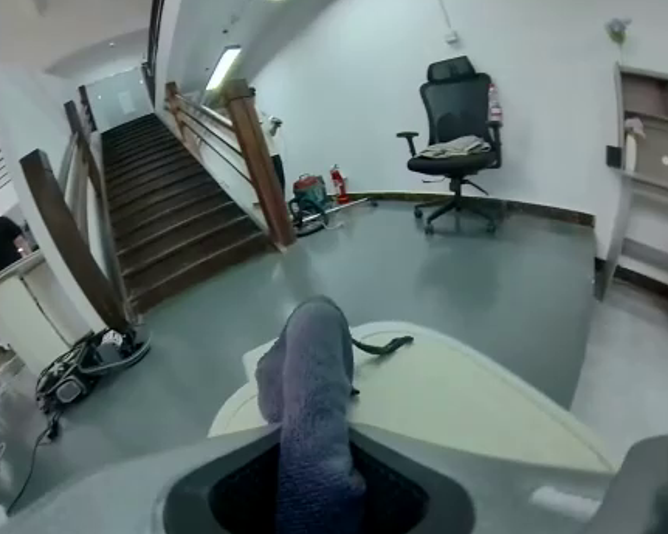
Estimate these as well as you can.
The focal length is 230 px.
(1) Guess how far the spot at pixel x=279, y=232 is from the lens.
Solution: 5.9 feet
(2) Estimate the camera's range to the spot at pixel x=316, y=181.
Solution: 8.3 feet
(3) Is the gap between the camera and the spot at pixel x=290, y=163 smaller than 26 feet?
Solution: Yes
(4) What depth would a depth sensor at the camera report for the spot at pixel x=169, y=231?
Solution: 5.9 feet
